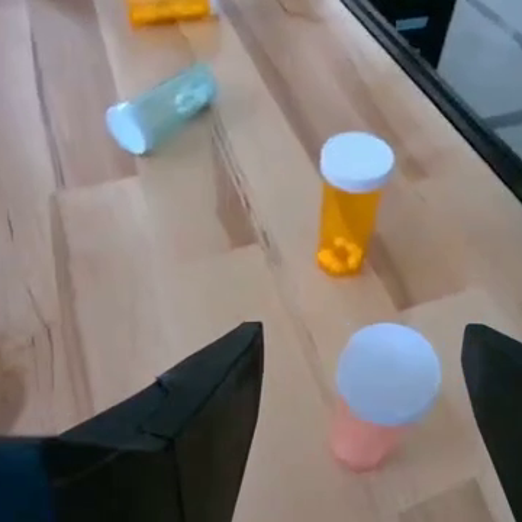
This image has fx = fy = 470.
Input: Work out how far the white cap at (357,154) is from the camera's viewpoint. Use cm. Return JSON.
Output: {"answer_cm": 17.2}
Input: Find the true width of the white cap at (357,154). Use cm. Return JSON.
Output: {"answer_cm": 2.6}
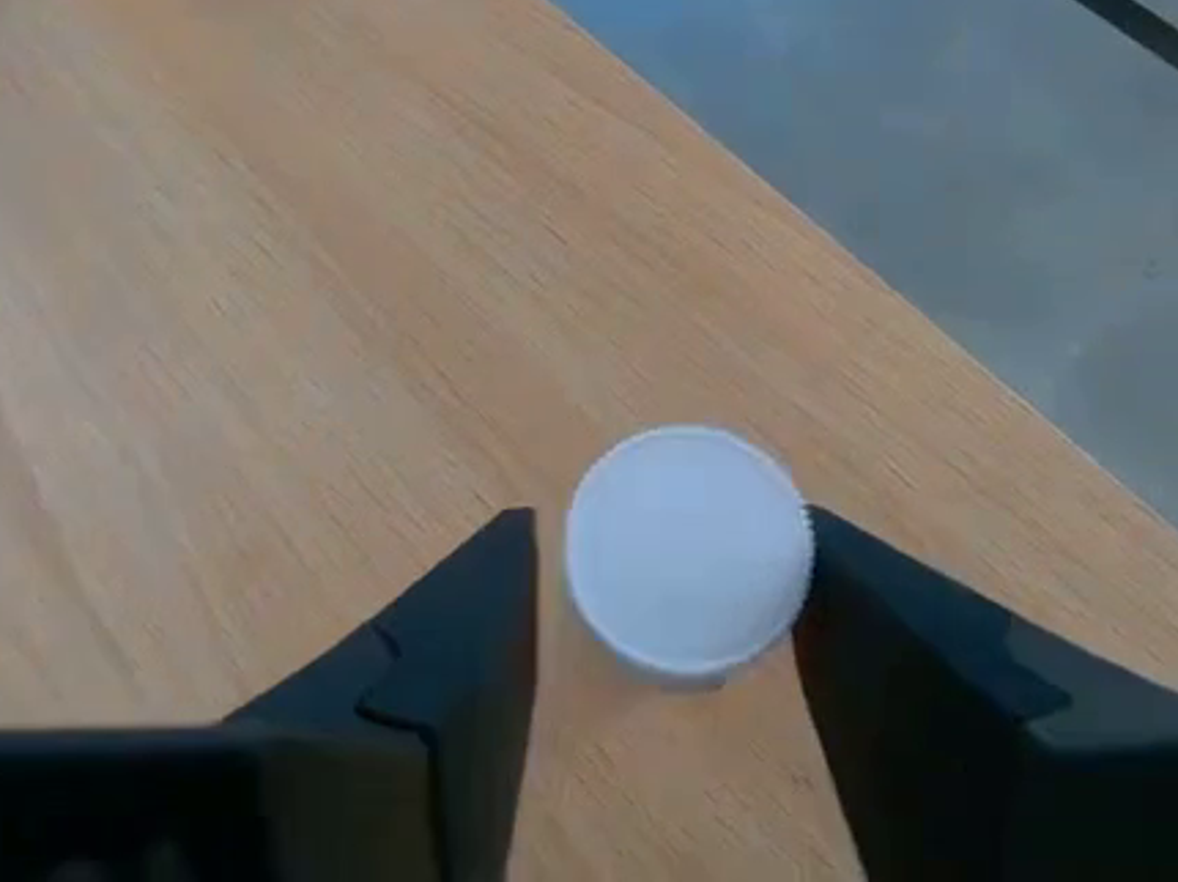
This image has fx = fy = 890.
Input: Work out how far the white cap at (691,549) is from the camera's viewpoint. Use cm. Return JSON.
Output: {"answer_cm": 9.2}
